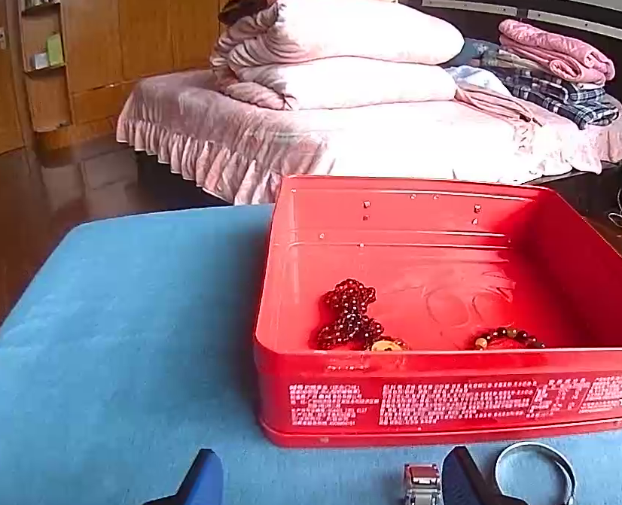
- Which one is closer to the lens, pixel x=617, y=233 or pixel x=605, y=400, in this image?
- pixel x=605, y=400
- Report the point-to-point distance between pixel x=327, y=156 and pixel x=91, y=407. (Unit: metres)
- roughly 0.811 metres
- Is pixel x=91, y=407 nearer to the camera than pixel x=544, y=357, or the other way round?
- pixel x=544, y=357
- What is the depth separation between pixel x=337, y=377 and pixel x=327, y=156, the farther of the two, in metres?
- roughly 0.783 metres
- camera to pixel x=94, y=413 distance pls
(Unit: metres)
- roughly 0.250 metres
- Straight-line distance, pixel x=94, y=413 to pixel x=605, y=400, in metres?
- roughly 0.305 metres
